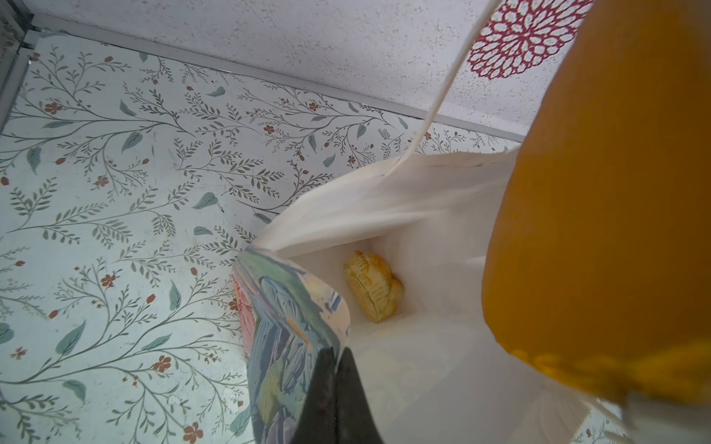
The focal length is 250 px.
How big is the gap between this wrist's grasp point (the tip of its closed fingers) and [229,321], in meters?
0.256

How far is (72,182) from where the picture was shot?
29.3 centimetres

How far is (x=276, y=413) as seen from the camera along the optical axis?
119 mm

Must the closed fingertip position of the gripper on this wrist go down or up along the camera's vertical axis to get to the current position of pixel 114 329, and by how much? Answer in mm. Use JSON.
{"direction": "down", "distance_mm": 61}

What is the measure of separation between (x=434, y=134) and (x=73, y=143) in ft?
1.880

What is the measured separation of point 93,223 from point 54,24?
0.920 feet

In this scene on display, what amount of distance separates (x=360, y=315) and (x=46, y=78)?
489mm

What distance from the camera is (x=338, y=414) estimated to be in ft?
0.221

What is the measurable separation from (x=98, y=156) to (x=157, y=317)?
20.2 cm

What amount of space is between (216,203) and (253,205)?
4.7 centimetres

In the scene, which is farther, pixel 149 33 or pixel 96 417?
pixel 149 33

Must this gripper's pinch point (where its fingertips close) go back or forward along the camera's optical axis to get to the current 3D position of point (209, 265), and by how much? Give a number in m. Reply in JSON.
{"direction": "forward", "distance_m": 0.221}

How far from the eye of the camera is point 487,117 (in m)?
0.593

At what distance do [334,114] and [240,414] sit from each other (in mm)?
429

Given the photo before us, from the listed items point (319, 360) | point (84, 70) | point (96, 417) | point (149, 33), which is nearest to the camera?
point (319, 360)

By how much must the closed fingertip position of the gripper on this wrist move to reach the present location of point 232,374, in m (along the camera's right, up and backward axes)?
(-0.119, -0.120, -0.199)

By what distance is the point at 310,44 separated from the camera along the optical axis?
0.411 m

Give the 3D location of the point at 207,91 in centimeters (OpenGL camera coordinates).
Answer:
(-19.1, 18.2, -37.8)

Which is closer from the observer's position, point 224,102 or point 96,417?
point 96,417

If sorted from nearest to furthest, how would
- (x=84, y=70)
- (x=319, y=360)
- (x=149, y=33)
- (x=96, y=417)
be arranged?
(x=319, y=360) → (x=96, y=417) → (x=84, y=70) → (x=149, y=33)

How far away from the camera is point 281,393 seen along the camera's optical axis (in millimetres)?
118

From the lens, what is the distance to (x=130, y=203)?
30.6cm

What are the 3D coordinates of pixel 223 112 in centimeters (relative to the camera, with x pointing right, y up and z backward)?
(-16.8, 15.1, -37.7)

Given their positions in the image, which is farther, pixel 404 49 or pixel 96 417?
pixel 404 49

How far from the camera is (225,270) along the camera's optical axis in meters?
0.320

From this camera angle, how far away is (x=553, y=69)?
48.1 cm

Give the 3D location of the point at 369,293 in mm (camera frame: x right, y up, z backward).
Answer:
(42, -85, -305)
